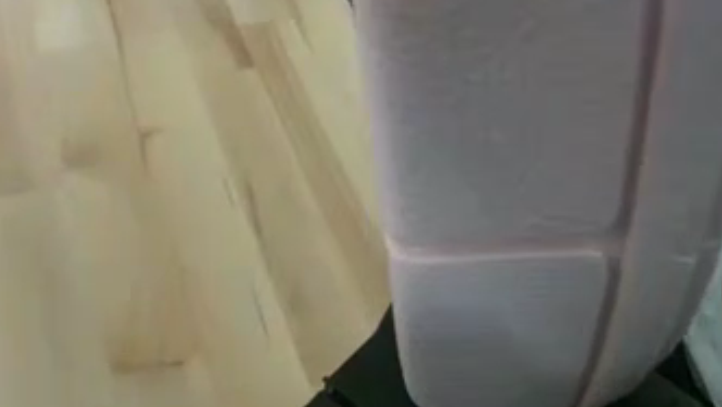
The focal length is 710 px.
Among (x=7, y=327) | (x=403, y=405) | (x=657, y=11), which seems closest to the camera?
(x=657, y=11)

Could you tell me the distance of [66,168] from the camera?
417 mm

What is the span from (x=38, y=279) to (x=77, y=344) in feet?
0.144

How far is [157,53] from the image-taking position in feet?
1.631

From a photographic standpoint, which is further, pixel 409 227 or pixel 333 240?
pixel 333 240

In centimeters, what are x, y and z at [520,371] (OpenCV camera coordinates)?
(1.5, 1.6, 6.6)

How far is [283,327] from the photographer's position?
0.379 meters

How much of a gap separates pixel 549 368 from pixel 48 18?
1.665ft

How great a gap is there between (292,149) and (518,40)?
1.375 feet

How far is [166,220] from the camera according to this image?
1.337 feet

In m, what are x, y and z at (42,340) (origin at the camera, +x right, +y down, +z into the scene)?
(-0.152, 0.066, 0.347)

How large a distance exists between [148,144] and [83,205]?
0.193 feet

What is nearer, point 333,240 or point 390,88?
point 390,88

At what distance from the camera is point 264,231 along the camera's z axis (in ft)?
1.369

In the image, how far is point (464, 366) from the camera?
0.067m

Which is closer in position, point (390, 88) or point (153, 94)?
point (390, 88)

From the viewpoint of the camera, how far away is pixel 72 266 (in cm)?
37.7

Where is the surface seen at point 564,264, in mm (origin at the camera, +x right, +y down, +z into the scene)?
(18, 5, 60)

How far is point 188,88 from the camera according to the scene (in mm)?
482

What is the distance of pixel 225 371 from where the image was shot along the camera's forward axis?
0.356 m

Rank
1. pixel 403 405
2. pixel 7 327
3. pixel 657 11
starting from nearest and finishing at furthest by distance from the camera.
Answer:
pixel 657 11 → pixel 403 405 → pixel 7 327

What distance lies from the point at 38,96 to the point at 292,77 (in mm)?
164

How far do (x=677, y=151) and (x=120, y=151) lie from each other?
0.416 meters
